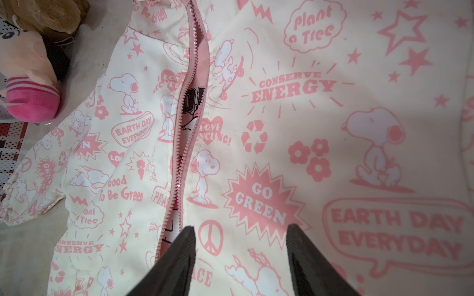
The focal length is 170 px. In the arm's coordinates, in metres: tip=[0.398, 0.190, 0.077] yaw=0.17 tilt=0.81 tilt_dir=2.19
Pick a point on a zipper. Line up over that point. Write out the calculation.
Zipper: at (178, 164)
Spot straight below the gripper: (263, 224)
Offset right in the image ~ -0.099 m
Offset up in the image ~ 0.051 m
Image right, in the arm's axes = (cos(yaw), sin(yaw)) = (cos(0.17), sin(0.17)) = (0.986, 0.169)
Image up, in the arm's axes = (-sin(yaw), cos(yaw)) = (-0.169, 0.986)
Move = offset right * image right + offset up * image up = -0.099 * (0.986, 0.169) + 0.051 * (-0.169, 0.986) = (-0.106, 0.034) m
Goal = tip + move = (0.398, 0.190) + (-0.106, 0.034) = (0.292, 0.224) m
Length of the move = sqrt((-0.106)**2 + 0.034**2) = 0.111 m
Lined up before moving (within 0.02 m)? 0.111 >= 0.02, so no
